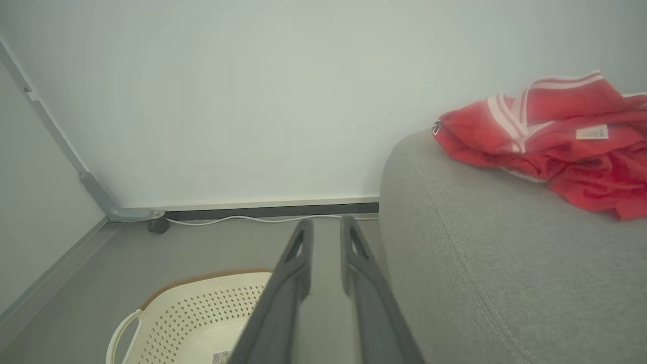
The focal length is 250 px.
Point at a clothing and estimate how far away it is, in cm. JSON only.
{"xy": [555, 131], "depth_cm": 24.8}
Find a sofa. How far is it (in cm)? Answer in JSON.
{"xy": [505, 278], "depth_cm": 22.3}
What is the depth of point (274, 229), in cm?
85.2
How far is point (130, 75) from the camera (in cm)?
64.2
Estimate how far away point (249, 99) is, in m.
0.667
